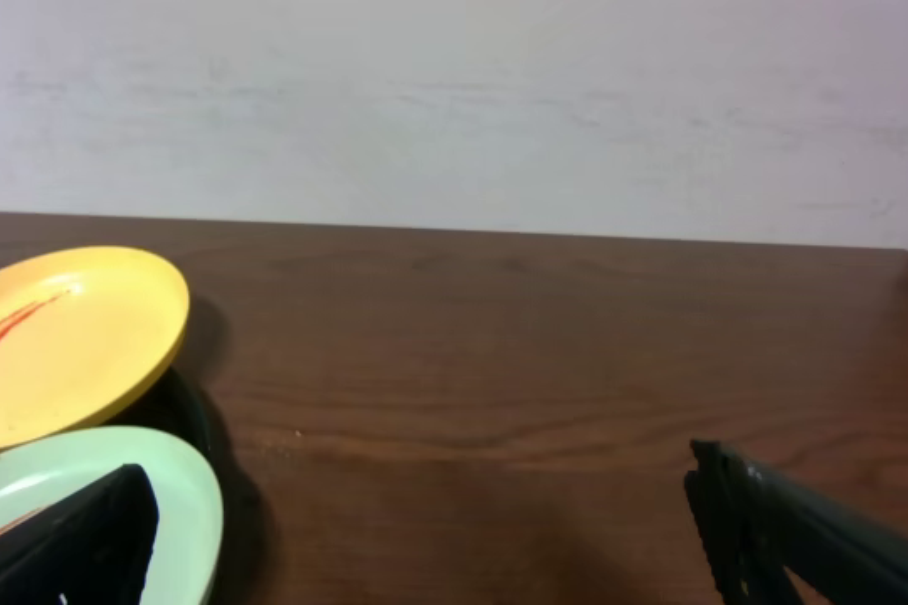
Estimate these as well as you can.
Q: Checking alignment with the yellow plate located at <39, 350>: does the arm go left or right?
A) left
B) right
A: A
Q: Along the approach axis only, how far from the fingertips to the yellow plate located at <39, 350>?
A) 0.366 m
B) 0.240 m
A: B
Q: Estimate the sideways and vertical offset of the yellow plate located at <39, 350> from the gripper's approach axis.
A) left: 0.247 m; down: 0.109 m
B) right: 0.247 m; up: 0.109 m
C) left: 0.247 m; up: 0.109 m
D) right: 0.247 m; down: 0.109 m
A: A
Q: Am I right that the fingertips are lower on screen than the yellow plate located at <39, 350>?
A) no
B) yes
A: B
